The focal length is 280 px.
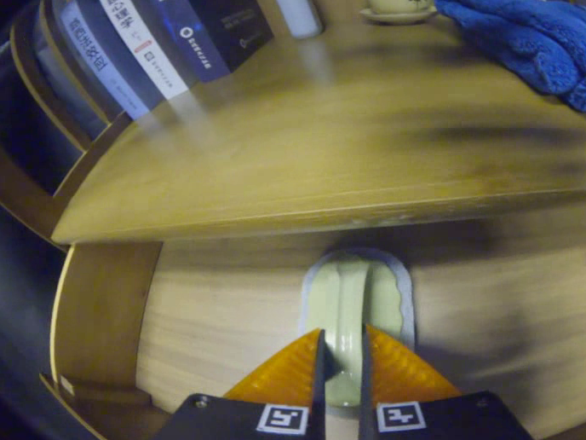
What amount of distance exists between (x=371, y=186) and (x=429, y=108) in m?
0.064

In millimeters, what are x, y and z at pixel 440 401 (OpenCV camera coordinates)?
(40, 62, 57)

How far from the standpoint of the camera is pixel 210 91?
0.226 m

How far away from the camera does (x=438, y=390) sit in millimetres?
68

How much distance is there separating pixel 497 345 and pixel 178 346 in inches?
10.42

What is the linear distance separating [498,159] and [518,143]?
0.018 metres

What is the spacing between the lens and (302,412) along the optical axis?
0.063 metres

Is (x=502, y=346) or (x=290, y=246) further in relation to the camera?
(x=290, y=246)

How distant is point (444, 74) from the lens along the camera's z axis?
0.131 meters

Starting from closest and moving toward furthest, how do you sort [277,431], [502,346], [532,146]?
[277,431] → [532,146] → [502,346]

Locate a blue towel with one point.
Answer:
(560, 50)

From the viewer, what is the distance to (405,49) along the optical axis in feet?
0.550

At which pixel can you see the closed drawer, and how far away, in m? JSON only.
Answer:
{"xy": [518, 319], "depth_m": 0.135}

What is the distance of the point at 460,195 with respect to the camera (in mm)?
85

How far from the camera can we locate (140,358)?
0.228m

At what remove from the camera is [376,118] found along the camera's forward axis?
0.407ft

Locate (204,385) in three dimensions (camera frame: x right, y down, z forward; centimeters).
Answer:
(-8.4, 15.9, 19.2)

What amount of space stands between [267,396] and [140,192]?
154 mm

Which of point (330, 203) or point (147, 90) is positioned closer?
point (330, 203)
